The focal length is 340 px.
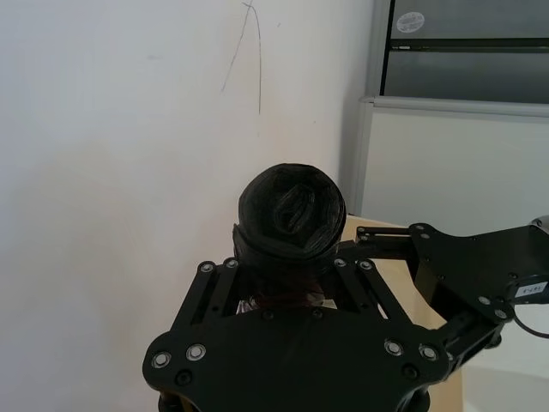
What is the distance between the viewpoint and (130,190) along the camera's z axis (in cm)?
24.5

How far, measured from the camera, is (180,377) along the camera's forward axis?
0.355ft

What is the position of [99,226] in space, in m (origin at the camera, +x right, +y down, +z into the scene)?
(-0.116, 0.013, 0.224)

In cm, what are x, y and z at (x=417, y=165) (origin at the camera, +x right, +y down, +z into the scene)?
(39.9, -11.6, 93.4)

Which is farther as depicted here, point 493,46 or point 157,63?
point 493,46

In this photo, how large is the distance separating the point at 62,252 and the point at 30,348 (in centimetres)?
5.5

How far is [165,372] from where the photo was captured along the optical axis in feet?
0.35

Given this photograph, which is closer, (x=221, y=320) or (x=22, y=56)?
(x=221, y=320)

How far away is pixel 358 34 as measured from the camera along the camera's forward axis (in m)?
0.89

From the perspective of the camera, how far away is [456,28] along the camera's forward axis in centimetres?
117.2

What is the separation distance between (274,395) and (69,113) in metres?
0.18

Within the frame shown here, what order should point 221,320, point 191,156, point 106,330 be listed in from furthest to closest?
point 191,156, point 106,330, point 221,320

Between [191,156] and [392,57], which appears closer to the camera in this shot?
[191,156]

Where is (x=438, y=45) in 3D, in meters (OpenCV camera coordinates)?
(0.596, -0.582, 1.207)

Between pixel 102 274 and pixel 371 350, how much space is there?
0.19 meters

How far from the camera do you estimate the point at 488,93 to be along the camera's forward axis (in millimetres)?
1205

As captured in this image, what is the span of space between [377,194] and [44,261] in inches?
36.35

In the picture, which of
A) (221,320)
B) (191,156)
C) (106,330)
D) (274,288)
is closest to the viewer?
(221,320)

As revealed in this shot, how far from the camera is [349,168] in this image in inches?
39.88

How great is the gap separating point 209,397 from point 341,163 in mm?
953

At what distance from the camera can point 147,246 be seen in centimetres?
27.2

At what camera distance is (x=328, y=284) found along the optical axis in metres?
0.15

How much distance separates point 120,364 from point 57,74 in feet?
0.69
